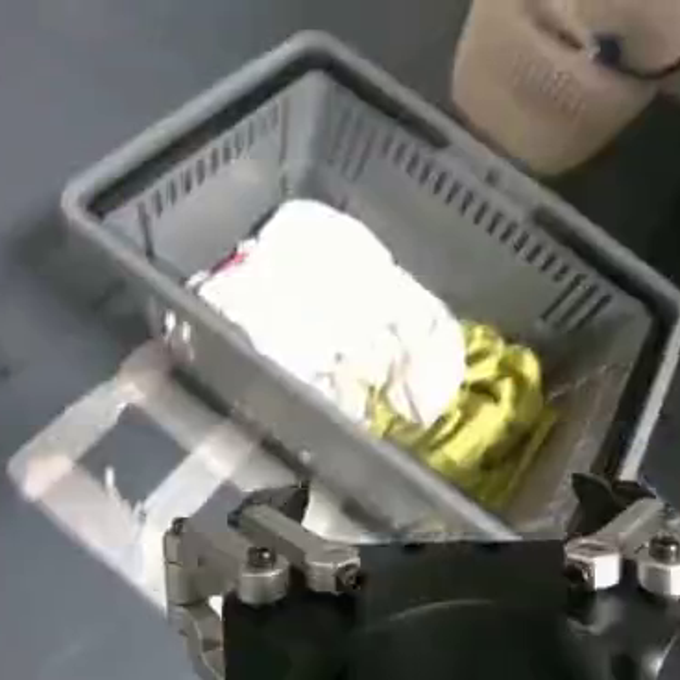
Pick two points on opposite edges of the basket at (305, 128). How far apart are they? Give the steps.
Real size ≈ 42.1 cm
Edge pixels: (153, 125), (596, 458)
Apparent size = √((596 - 153)² + (458 - 125)²) = 554 px
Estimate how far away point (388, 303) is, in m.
0.618
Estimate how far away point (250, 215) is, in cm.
60.2
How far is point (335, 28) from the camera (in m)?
0.944
